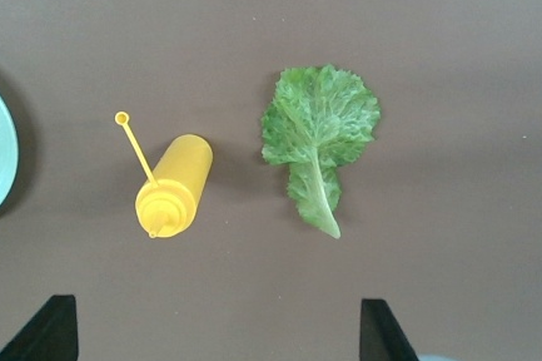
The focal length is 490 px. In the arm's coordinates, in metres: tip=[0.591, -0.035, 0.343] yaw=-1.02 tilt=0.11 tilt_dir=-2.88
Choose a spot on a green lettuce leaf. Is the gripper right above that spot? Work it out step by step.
Green lettuce leaf: at (322, 115)
Where the gripper would land: (250, 118)
Error right in the picture ≈ 0.071 m
Error up in the picture ≈ 0.005 m
Picture right, in the arm's axes = (cos(yaw), sin(yaw)) = (cos(-1.02), sin(-1.02)) = (0.523, -0.852)
Picture up, in the arm's axes = (-sin(yaw), cos(yaw)) = (0.852, 0.523)
Move = error right × picture right + error up × picture up = 0.071 × (0.523, -0.852) + 0.005 × (0.852, 0.523) = (0.041, -0.058) m
Goal = tip + move = (0.591, -0.035) + (0.041, -0.058) = (0.632, -0.093) m
Distance to move = √(0.041² + (-0.058)²) = 0.071 m
Lined up (within 0.02 m)? 0.071 ≥ 0.02, so no
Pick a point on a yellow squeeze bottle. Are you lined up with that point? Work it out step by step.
Yellow squeeze bottle: at (167, 203)
Where the gripper would land: (250, 118)
Error right in the picture ≈ -0.058 m
Error up in the picture ≈ -0.036 m
Picture right, in the arm's axes = (cos(yaw), sin(yaw)) = (cos(-1.02), sin(-1.02)) = (0.523, -0.852)
Picture up, in the arm's axes = (-sin(yaw), cos(yaw)) = (0.852, 0.523)
Move = error right × picture right + error up × picture up = -0.058 × (0.523, -0.852) + (-0.036) × (0.852, 0.523) = (-0.061, 0.031) m
Goal = tip + move = (0.591, -0.035) + (-0.061, 0.031) = (0.530, -0.004) m
Distance to move = √((-0.061)² + 0.031²) = 0.068 m
Lined up (within 0.02 m)? 0.068 ≥ 0.02, so no
